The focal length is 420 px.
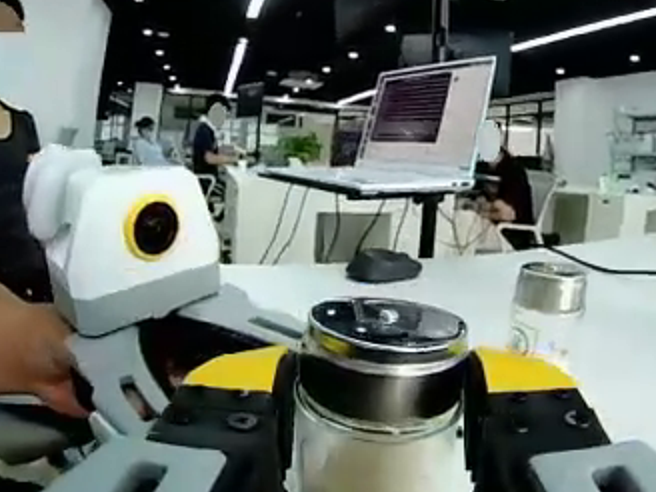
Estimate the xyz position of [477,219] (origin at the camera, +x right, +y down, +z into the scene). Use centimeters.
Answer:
(85.3, -14.0, 232.7)

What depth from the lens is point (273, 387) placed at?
93mm

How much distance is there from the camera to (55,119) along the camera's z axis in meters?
3.73

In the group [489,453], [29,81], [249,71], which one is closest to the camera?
[489,453]

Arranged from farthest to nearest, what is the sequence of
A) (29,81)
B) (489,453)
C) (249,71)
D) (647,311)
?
(249,71) → (29,81) → (647,311) → (489,453)

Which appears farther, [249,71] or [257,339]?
[249,71]

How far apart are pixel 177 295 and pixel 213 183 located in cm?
343.2

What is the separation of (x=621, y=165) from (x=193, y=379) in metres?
5.89

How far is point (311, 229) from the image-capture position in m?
2.15

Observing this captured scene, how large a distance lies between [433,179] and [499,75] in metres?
1.39

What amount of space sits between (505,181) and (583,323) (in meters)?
2.23

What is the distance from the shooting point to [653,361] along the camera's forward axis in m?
0.26

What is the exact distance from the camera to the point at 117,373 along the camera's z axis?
0.14 m

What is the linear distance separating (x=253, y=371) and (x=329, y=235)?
219.7 cm

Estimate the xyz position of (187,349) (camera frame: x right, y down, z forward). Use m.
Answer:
(-0.061, 0.046, 0.174)

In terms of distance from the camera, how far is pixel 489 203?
2.36 metres

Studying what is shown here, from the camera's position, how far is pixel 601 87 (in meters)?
4.52

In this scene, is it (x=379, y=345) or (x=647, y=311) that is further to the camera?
(x=647, y=311)

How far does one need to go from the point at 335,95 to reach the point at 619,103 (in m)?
4.06

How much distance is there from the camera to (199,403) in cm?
8.2

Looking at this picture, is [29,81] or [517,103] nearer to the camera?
[29,81]

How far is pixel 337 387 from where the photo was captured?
0.322 ft

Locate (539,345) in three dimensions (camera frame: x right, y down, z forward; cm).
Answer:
(11.8, 6.2, 21.8)
